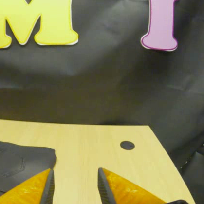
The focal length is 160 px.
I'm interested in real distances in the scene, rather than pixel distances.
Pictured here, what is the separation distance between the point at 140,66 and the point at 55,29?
13.96 inches

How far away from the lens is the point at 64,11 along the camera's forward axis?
1.561 ft

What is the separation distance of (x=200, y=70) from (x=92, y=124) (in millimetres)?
568

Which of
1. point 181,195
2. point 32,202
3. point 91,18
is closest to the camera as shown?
point 32,202

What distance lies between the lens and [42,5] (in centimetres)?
45.4

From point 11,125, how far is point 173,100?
75.0 cm

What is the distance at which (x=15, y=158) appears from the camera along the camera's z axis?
1.303 ft

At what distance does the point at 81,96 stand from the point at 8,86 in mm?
319

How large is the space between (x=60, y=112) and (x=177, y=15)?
2.236ft

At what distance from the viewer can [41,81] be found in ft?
1.91

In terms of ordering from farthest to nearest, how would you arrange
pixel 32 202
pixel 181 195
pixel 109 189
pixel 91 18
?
pixel 91 18
pixel 181 195
pixel 109 189
pixel 32 202

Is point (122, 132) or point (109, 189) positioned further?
point (122, 132)

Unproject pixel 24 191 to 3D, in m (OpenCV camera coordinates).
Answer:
(-0.055, 0.076, 0.088)

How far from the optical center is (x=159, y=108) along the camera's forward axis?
67.4 centimetres

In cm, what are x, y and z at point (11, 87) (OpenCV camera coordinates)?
(-38.1, -7.4, 58.0)

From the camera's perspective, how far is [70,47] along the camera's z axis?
1.753 feet

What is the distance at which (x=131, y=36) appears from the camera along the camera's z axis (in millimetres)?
521

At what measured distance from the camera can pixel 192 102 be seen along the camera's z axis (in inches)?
25.17

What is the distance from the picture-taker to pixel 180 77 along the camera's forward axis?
604 millimetres

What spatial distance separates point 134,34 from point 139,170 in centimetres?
52.6

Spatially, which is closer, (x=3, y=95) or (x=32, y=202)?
(x=32, y=202)

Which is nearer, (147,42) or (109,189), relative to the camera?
(109,189)

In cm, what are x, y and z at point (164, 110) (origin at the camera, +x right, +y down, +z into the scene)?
(28.8, 4.0, 67.9)
